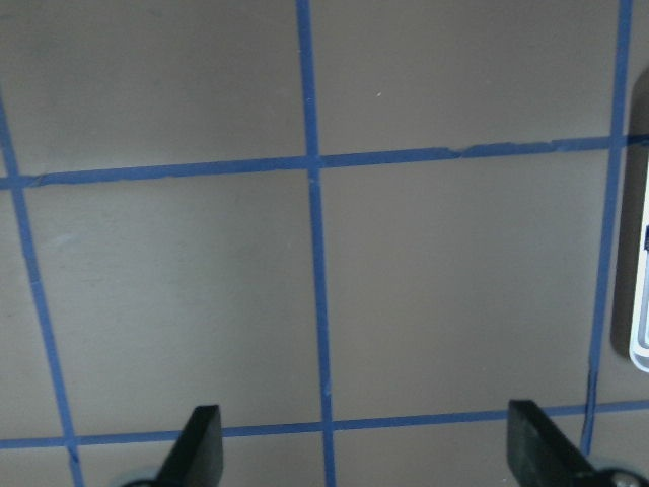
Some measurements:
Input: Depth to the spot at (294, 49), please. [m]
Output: 0.353m.
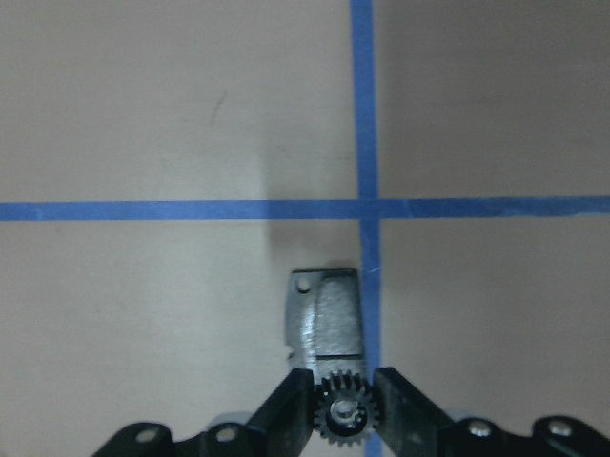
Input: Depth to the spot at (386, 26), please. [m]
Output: 0.199m.
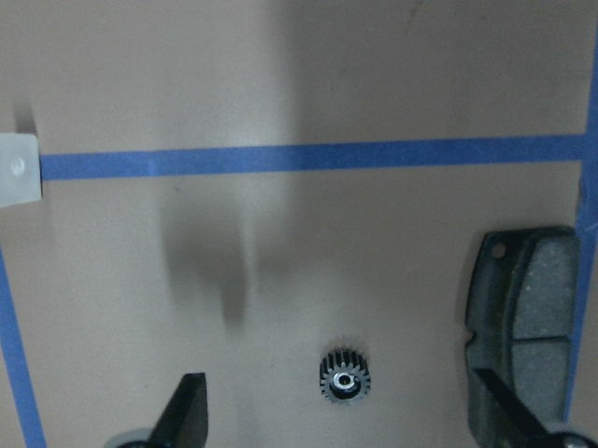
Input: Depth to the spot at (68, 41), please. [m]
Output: 0.157m.
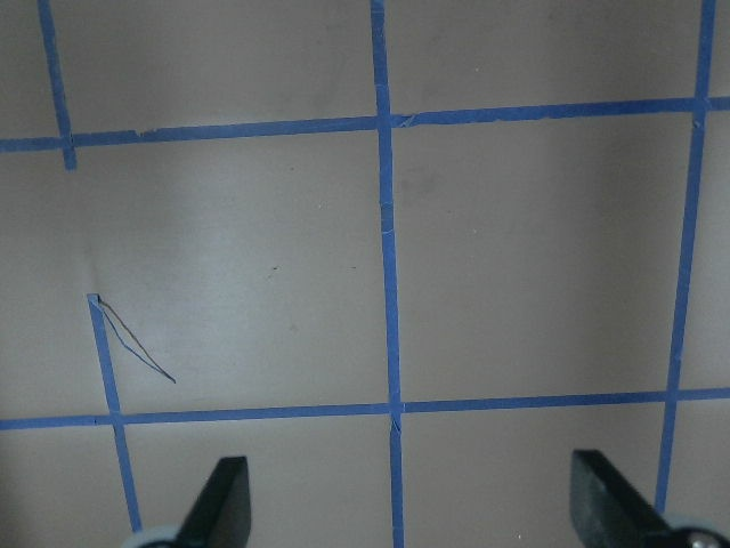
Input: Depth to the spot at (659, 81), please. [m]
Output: 0.396m.
